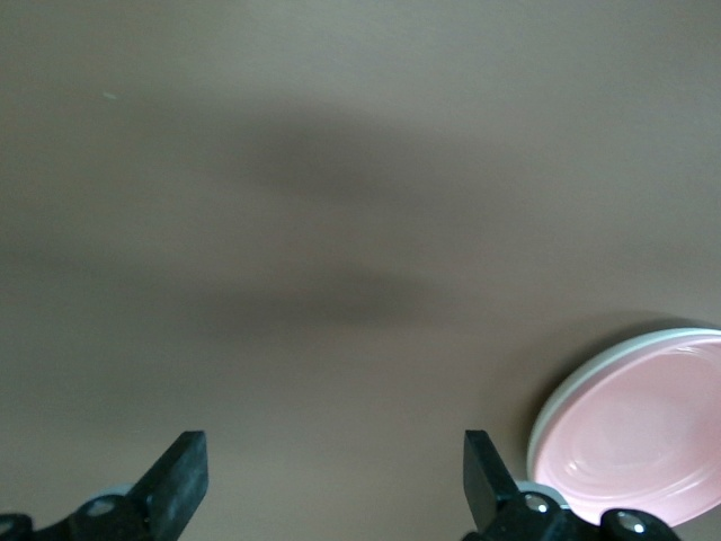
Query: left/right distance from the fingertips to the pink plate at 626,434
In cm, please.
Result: Right: 21.7 cm
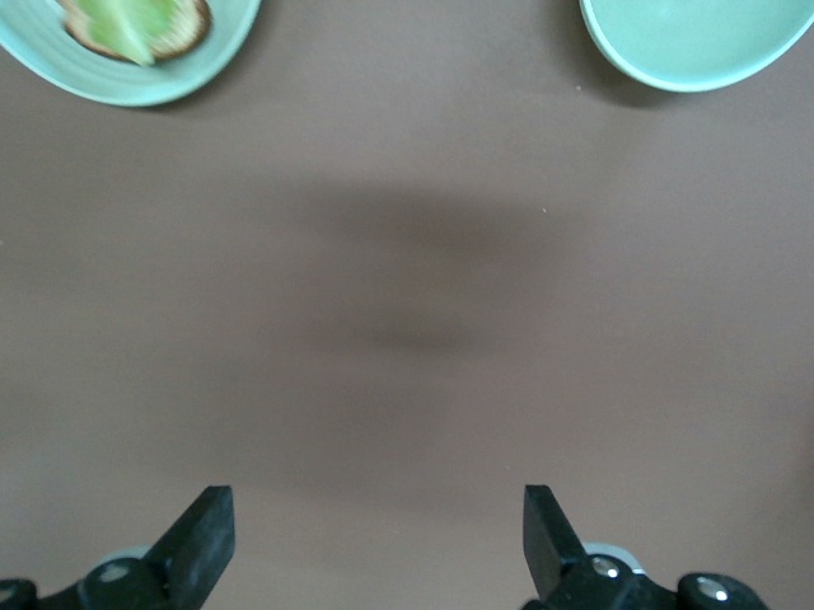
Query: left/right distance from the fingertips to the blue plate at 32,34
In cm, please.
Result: Left: 23.4 cm
